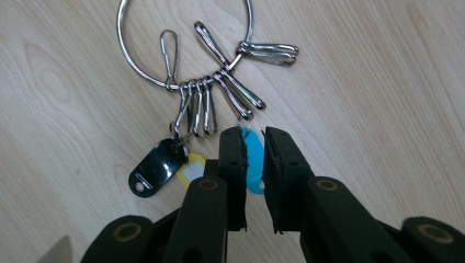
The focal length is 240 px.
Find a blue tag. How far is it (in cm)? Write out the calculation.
Pixel: (256, 150)
Edges: (252, 131), (257, 193)
Apparent size = √((257 − 252)² + (193 − 131)²) = 62 px
Physical size ≈ 4.2 cm
Distance from the camera = focal length × physical size ÷ apparent size = 240 × 4.2 ÷ 62 = 16.3 cm
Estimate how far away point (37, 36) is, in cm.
15.4
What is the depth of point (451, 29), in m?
0.158
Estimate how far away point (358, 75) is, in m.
0.159
